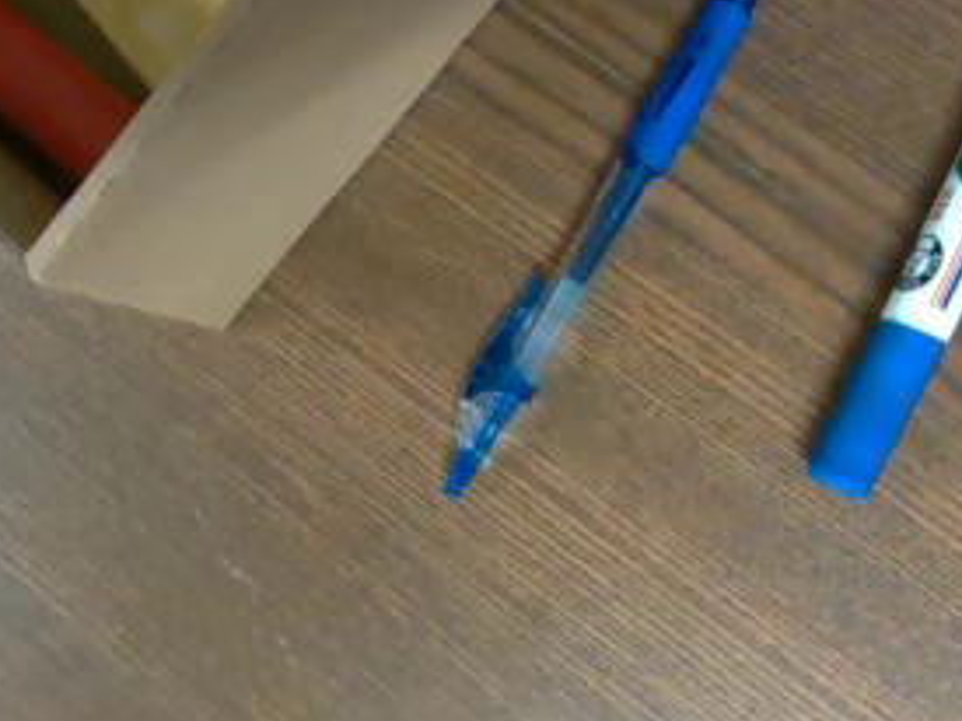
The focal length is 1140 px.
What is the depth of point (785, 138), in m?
0.263
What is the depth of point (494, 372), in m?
0.272
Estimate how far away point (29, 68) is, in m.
0.267
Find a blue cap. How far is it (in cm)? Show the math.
Position in the image: (897, 369)
Endpoints: (837, 487), (915, 331)
Apparent size = √((915 - 837)² + (487 - 331)²) = 174 px
True size ≈ 3.8 cm
Depth = focal length × true size / apparent size = 1140 × 3.8 / 174 = 24.9 cm
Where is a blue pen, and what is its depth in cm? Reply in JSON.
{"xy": [508, 376], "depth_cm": 27.0}
